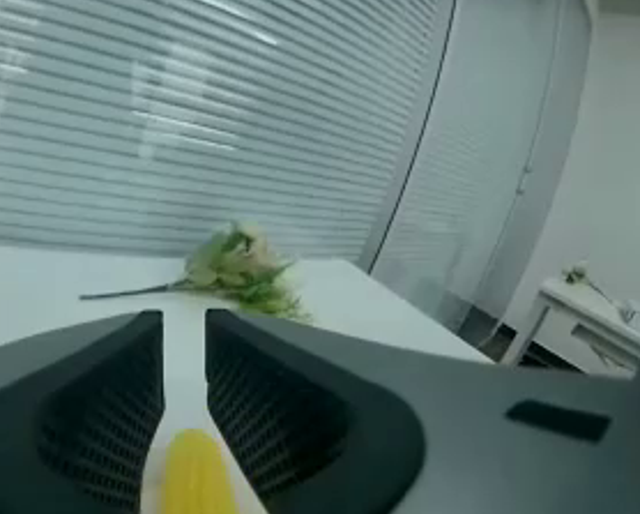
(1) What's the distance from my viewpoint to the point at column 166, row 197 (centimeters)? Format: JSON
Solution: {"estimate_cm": 50.3}
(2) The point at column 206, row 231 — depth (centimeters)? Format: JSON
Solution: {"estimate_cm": 59.0}
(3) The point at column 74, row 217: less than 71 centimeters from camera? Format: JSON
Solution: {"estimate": true}
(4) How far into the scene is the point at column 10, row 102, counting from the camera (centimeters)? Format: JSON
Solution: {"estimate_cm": 27.5}
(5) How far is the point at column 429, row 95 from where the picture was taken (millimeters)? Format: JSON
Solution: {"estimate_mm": 848}
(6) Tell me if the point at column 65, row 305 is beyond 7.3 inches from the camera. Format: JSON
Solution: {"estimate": true}
